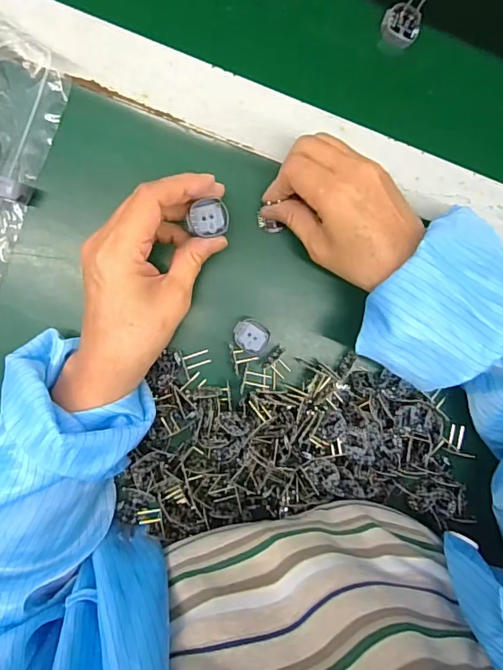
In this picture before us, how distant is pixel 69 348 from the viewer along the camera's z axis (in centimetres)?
33.7

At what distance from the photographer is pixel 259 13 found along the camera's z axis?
376mm

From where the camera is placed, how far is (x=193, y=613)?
11.65 inches

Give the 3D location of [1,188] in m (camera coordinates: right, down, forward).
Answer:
(-0.170, -0.100, 0.335)

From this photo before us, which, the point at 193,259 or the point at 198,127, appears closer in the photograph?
the point at 193,259

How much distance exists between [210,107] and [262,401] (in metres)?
0.224

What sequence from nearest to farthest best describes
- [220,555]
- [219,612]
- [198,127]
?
[219,612], [220,555], [198,127]

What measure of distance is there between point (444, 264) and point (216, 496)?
0.243 metres

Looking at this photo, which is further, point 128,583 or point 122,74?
point 122,74

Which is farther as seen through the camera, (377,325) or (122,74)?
(122,74)

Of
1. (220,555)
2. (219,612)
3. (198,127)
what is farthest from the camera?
(198,127)

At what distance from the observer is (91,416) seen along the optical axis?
310 mm

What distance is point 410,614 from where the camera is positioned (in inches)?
10.14

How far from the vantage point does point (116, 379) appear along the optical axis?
30.3 centimetres

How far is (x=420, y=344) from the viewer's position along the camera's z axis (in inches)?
12.35

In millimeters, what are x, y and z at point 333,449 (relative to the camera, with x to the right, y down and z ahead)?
(62, 87, 372)

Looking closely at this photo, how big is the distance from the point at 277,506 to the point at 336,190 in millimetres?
247

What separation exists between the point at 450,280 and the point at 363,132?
0.484 feet

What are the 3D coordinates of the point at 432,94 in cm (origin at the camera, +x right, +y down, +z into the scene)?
(14.4, -19.2, 39.1)

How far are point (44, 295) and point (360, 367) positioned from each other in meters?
0.253

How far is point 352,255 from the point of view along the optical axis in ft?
1.051

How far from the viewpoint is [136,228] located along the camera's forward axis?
0.280 meters

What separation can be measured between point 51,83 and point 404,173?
0.887 feet
